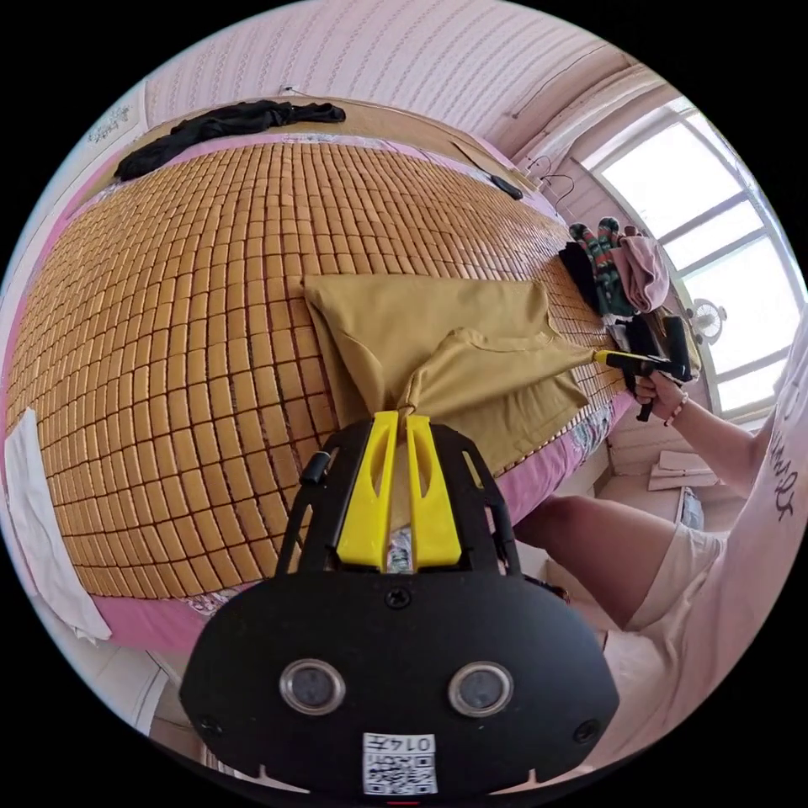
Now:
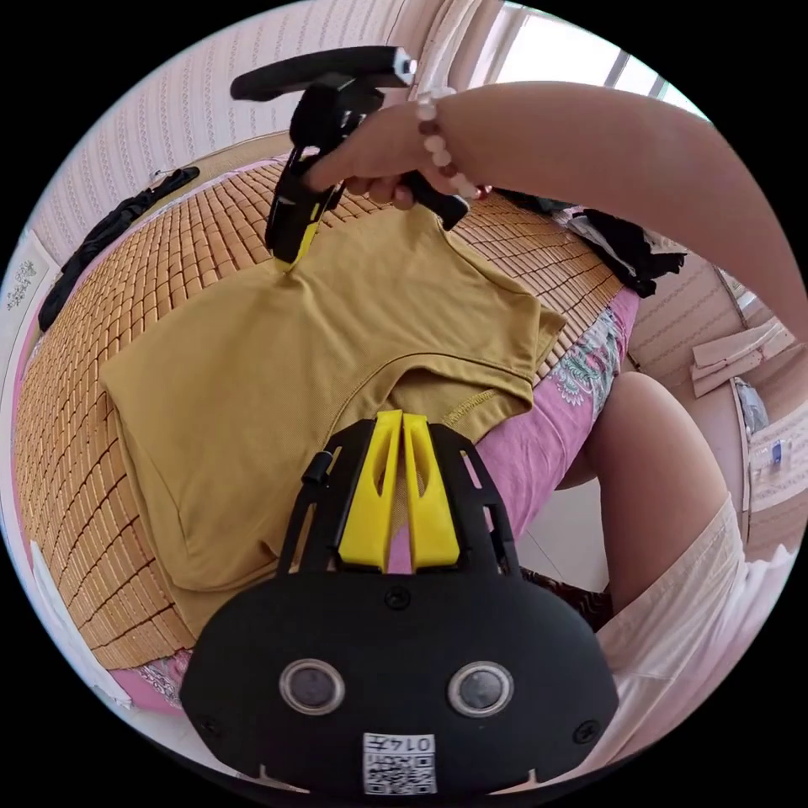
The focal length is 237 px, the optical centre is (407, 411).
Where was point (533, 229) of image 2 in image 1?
[588, 327]
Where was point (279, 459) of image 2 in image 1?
[464, 426]
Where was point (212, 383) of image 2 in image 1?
[427, 360]
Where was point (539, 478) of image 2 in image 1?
[553, 481]
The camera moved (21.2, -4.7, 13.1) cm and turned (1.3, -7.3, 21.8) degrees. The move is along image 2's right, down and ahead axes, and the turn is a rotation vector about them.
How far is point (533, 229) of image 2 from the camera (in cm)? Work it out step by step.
In image 1: (588, 327)
Lens distortion: too large to triangulate
Estimated depth ~ 38.6 cm
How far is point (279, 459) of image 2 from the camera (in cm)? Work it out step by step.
In image 1: (464, 426)
Lens distortion: too large to triangulate
Estimated depth ~ 16.2 cm
